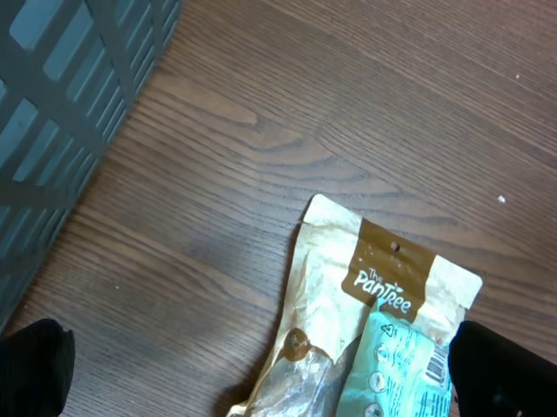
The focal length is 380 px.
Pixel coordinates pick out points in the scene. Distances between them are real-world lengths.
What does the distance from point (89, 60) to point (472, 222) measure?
0.309 metres

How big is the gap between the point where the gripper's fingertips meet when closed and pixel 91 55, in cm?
13.2

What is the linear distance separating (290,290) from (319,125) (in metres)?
0.133

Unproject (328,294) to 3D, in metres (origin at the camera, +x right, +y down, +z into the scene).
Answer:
(0.035, 0.062, 0.272)

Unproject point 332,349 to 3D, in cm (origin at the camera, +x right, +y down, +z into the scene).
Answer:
(3.7, 9.8, 26.6)

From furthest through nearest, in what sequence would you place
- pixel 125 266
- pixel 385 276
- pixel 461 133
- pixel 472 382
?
1. pixel 461 133
2. pixel 385 276
3. pixel 125 266
4. pixel 472 382

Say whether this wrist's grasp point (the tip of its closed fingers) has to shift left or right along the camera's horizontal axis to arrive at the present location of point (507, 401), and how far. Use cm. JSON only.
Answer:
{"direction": "right", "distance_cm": 5.3}

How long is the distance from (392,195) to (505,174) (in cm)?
10.5

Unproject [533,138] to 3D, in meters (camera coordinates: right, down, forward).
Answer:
(0.222, -0.061, 0.345)

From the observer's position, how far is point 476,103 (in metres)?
0.337

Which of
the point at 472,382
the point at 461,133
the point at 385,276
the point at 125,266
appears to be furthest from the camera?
the point at 461,133

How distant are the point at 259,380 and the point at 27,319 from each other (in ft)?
0.565

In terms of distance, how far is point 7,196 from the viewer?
14.5cm

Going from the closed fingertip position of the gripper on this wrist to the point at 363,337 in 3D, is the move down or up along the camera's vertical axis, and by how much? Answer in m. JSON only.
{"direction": "down", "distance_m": 0.057}

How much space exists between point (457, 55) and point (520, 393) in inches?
13.09

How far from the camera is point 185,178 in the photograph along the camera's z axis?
0.931ft

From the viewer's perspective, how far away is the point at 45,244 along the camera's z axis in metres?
0.234

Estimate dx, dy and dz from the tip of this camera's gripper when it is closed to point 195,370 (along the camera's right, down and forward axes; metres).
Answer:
(-0.054, 0.087, 0.181)

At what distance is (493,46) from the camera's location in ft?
1.132

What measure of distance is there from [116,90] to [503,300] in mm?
337

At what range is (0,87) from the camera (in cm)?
10.5

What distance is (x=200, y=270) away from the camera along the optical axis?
0.281 m

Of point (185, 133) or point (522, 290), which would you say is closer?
point (185, 133)

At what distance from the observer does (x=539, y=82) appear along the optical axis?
35.1 centimetres

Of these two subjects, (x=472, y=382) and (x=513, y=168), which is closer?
(x=472, y=382)

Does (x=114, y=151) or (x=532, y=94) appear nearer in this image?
(x=114, y=151)

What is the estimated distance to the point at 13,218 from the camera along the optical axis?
0.535ft
